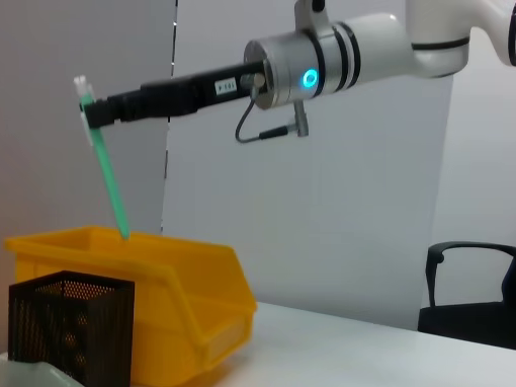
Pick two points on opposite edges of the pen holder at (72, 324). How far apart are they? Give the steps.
True span ≈ 9.7 cm
Edges: (8, 345), (132, 350)
Apparent span = sqrt((132 - 8)^2 + (350 - 345)^2) = 124 px
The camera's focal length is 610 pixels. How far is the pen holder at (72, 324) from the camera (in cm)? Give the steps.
Depth = focal length * true span / apparent span = 610 * 9.7 / 124 = 47.7 cm
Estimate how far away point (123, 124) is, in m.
0.827
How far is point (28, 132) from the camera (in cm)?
67.1
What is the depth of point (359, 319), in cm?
90.0
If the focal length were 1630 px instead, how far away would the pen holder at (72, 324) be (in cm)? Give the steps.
Depth = focal length * true span / apparent span = 1630 * 9.7 / 124 = 127.5 cm
